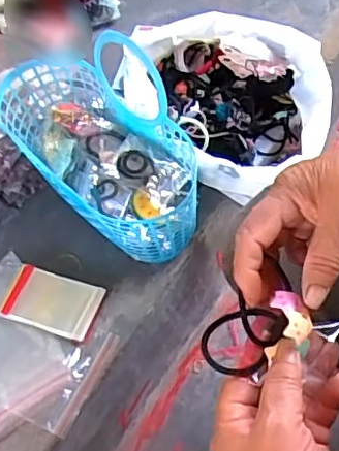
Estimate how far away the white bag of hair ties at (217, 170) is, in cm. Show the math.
Endpoints: (113, 84), (331, 84)
Physical size ~ 28.8 cm
Size in pixels = 331 - 113 = 218 px
Focal length ~ 590 px
Depth = focal length * physical size / size in pixels = 590 * 28.8 / 218 = 77.9 cm
